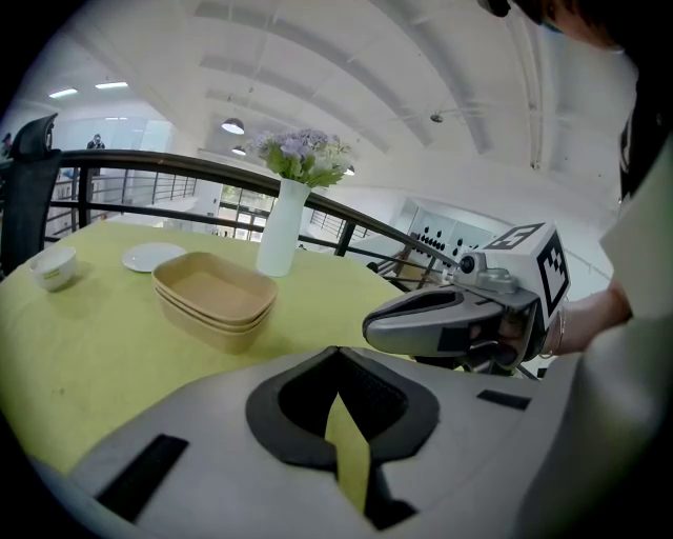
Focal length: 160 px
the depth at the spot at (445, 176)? About 3357 mm.
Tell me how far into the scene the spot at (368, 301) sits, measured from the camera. About 454 mm.
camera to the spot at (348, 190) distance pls About 5297 mm.
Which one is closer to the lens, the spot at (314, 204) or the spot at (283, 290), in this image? The spot at (283, 290).
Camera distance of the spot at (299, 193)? About 339 mm.
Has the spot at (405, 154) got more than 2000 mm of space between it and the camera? Yes.
